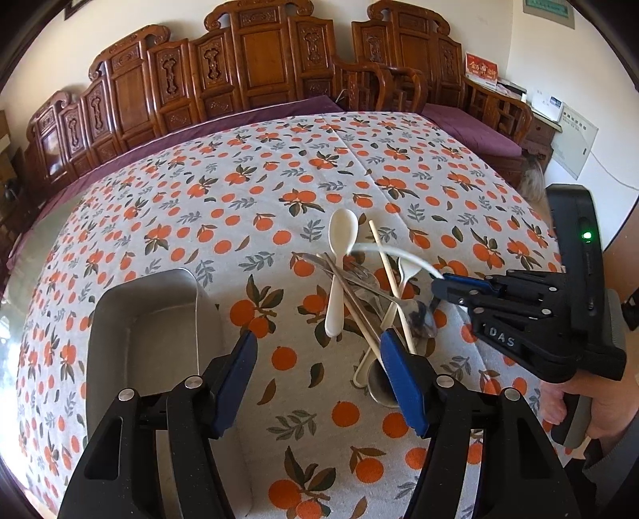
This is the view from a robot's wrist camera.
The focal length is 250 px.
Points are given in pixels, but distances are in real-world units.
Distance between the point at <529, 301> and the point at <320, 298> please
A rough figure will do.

19cm

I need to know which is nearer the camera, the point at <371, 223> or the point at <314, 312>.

the point at <314, 312>

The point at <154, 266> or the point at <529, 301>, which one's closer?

the point at <529, 301>

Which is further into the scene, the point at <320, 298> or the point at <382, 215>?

the point at <382, 215>

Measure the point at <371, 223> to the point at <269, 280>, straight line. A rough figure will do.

13cm

